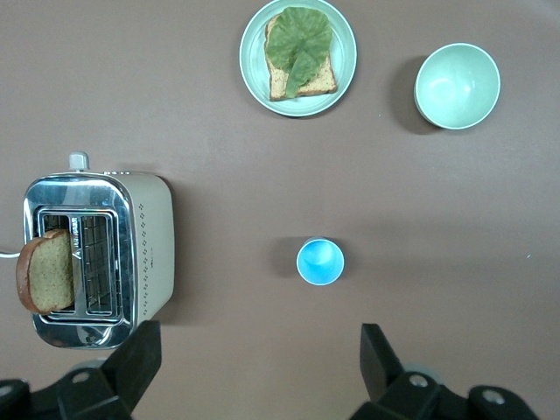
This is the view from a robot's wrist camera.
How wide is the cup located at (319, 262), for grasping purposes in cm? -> about 8.4 cm
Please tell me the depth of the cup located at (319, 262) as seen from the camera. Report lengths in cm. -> about 62.2 cm
